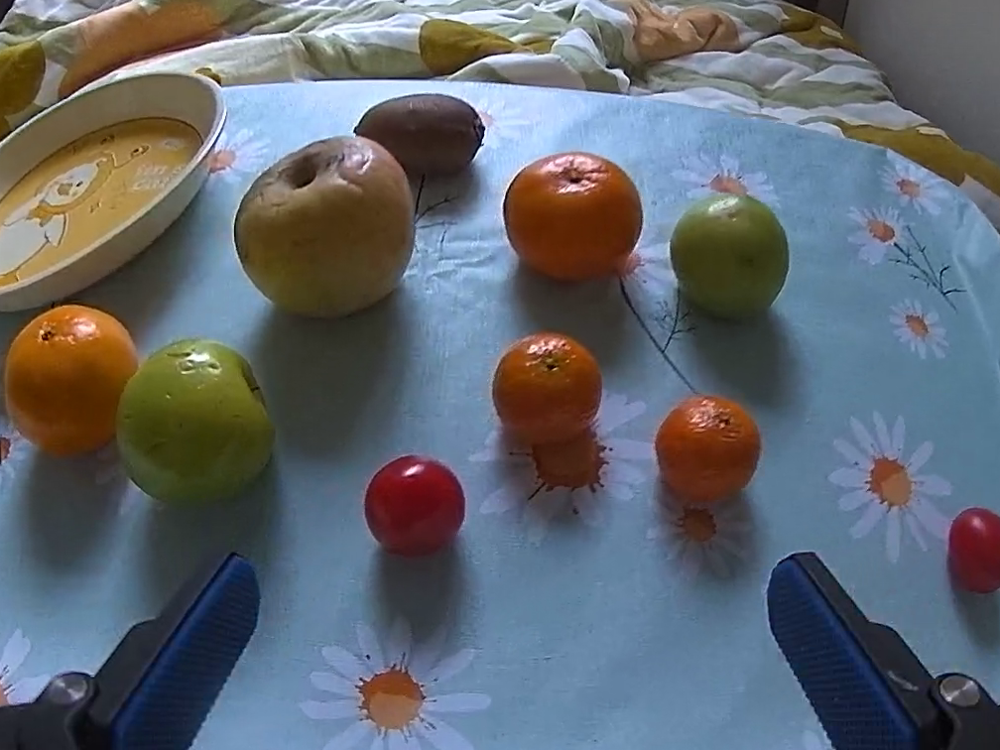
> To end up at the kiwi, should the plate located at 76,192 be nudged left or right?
Right
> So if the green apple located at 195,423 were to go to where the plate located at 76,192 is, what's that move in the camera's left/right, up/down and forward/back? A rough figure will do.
17 cm left, 13 cm up, 12 cm forward
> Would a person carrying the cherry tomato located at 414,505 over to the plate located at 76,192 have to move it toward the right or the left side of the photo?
Left
